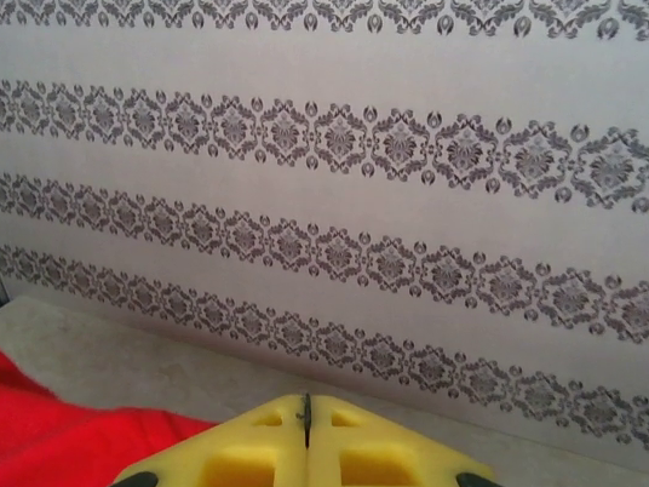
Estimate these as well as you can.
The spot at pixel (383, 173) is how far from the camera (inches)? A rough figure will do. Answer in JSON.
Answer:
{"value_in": 19}
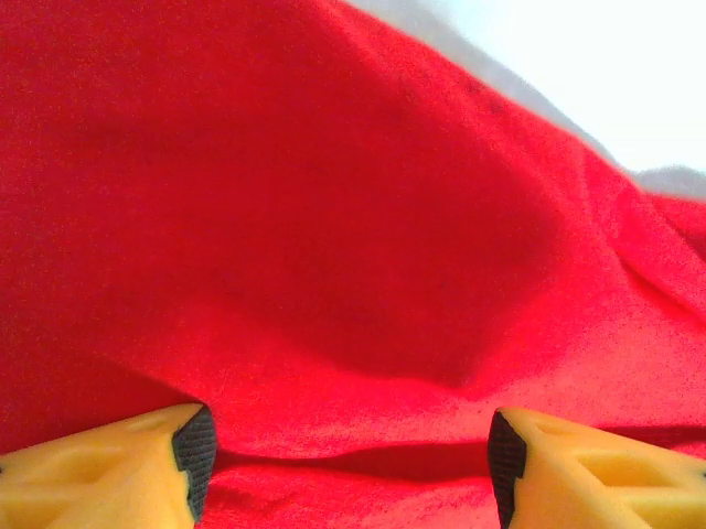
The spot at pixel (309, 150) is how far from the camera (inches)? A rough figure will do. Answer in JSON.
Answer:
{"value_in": 4}
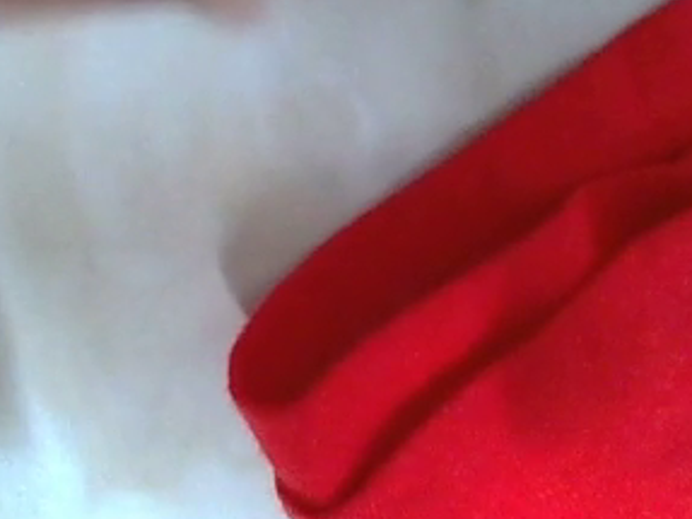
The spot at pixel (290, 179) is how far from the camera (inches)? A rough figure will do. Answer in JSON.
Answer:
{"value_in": 4}
